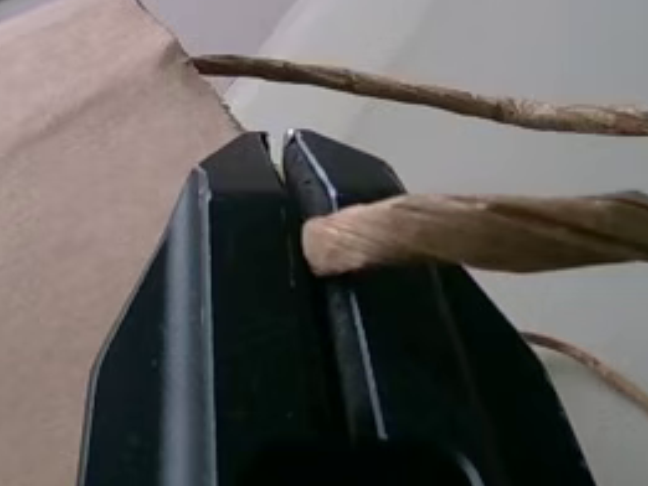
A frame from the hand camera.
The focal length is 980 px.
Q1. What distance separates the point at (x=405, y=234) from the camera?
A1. about 7.1 cm

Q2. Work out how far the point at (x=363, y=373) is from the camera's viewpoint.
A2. about 6.5 cm

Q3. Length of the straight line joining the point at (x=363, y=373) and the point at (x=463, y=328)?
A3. about 0.8 cm

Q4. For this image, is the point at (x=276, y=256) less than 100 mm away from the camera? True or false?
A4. true

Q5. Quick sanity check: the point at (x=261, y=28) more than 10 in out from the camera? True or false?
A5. true

